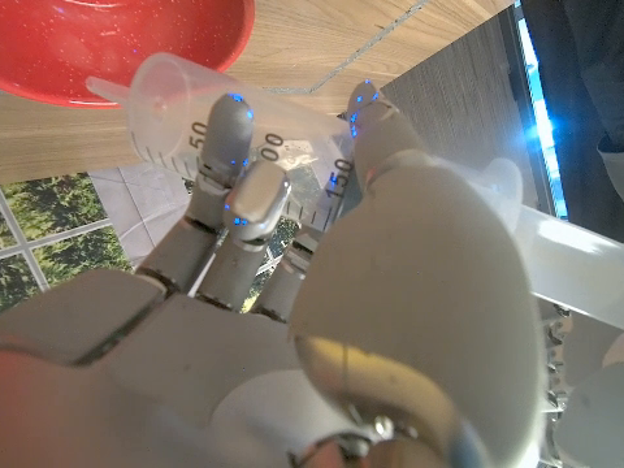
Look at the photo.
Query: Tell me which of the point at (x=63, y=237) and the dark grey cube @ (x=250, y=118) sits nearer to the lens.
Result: No dark grey cube in this image
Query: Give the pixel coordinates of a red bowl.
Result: (x=87, y=52)
